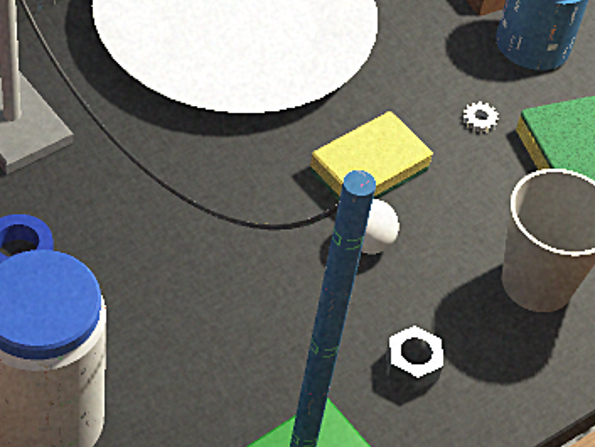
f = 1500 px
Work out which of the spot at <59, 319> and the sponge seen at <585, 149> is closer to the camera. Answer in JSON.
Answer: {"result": "spot at <59, 319>"}
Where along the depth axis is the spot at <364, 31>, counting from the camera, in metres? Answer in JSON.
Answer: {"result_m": 1.31}
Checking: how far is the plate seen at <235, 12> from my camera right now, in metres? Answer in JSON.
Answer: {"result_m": 1.33}
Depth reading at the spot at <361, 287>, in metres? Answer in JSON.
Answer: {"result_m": 1.16}
